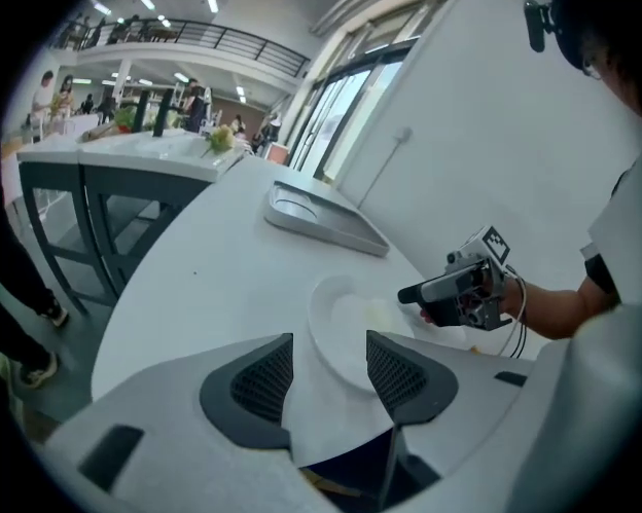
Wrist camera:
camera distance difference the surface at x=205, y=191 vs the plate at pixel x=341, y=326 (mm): 99
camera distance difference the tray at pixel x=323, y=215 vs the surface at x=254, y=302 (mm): 246
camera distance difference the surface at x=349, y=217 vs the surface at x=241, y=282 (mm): 346
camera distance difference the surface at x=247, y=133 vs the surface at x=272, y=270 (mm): 3320
